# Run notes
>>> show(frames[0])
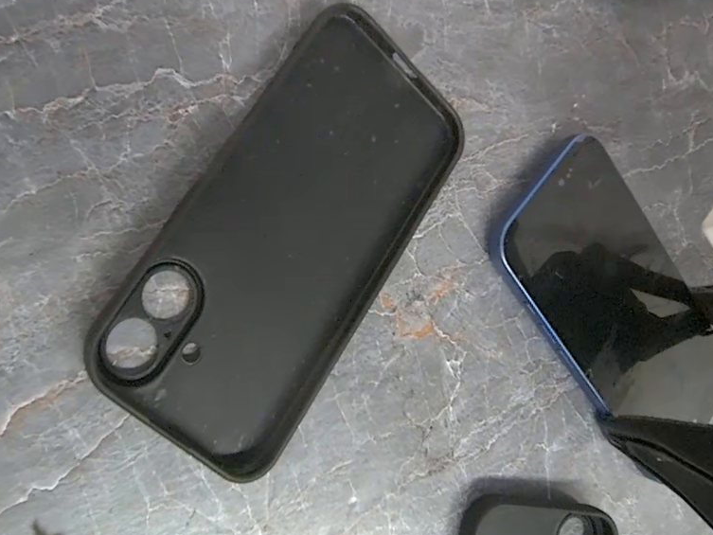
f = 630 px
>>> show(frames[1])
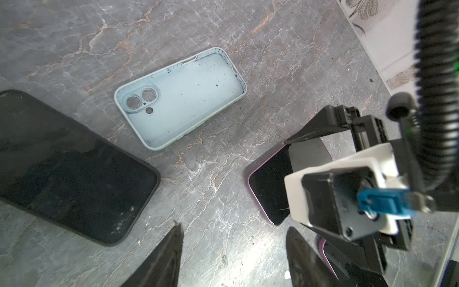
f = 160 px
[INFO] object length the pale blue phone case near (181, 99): 0.154 m
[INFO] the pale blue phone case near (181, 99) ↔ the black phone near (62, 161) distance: 0.123 m
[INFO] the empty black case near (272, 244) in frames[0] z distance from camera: 0.221 m
